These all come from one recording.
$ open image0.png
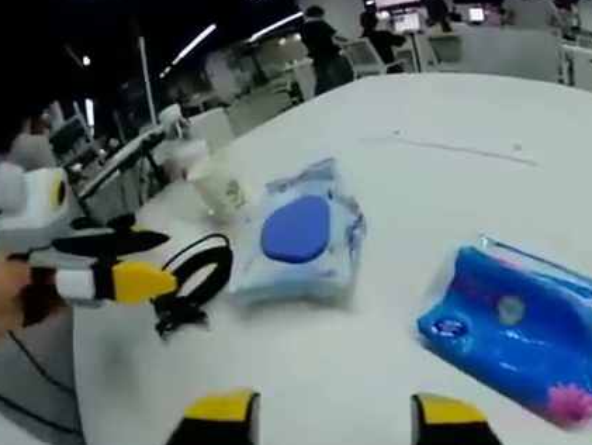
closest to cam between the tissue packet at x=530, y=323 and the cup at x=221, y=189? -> The tissue packet
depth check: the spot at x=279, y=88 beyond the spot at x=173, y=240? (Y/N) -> Y
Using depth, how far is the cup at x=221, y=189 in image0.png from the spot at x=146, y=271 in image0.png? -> 192 mm
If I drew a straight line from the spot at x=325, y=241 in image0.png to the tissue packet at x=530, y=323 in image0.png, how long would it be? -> 186 mm
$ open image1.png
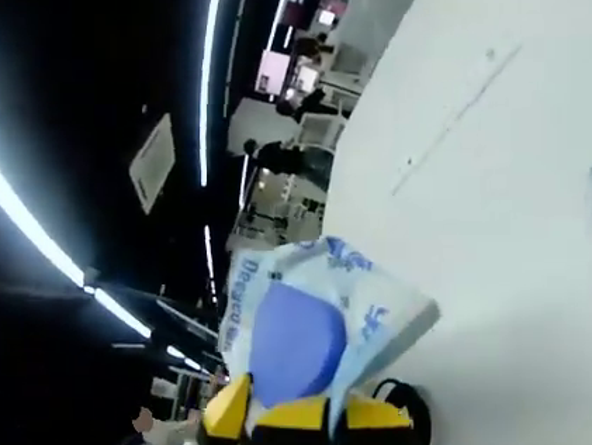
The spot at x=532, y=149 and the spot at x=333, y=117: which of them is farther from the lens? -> The spot at x=333, y=117
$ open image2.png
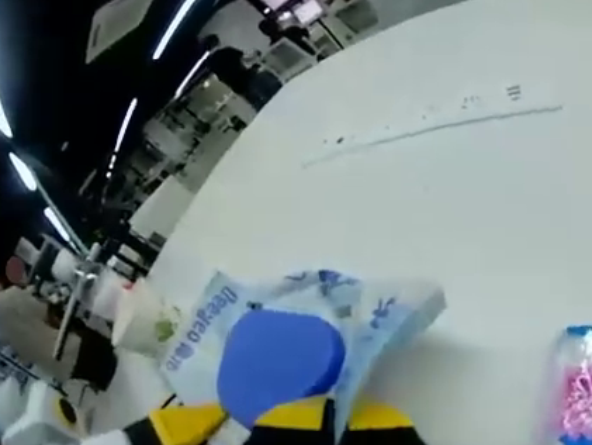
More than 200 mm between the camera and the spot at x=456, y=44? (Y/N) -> Y
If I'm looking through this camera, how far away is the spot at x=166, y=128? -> 5087 mm
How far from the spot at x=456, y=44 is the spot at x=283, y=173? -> 323 mm
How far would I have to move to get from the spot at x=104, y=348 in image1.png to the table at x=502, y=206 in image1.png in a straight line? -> 4285 mm
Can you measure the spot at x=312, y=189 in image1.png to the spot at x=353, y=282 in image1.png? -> 4567 mm
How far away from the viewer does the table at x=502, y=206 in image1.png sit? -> 193 mm
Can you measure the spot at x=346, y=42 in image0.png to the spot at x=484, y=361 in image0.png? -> 3347 mm
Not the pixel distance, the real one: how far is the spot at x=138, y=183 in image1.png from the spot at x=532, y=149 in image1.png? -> 3455 mm
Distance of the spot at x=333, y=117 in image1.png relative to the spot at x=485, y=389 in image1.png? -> 2973 mm
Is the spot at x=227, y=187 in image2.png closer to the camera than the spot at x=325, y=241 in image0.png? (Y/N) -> N
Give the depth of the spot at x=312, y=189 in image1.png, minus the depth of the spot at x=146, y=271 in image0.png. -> 4462 mm
